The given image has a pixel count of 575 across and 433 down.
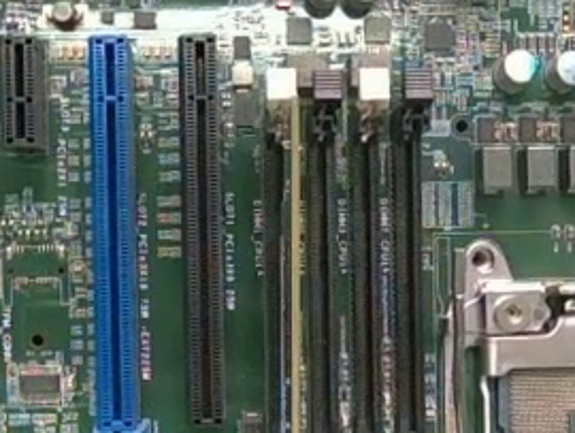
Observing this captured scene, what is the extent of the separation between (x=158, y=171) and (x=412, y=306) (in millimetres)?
68

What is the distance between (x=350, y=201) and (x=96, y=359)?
7.0 cm

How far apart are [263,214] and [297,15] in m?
0.048

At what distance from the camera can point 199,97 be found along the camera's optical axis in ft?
0.646

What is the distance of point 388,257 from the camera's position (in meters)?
0.201

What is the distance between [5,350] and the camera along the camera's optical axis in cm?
19.5

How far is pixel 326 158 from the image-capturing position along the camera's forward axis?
200mm

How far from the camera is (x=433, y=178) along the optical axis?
204mm

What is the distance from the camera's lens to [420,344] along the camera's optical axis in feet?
0.660

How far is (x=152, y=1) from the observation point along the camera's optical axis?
20.1 cm

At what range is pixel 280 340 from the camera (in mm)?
199

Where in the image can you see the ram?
[297,286]

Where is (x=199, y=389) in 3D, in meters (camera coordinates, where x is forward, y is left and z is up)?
(0.195, 0.021, -0.040)

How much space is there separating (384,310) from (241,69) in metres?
0.067

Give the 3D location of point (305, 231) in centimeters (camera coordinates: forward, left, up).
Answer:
(20.0, -0.4, -0.4)
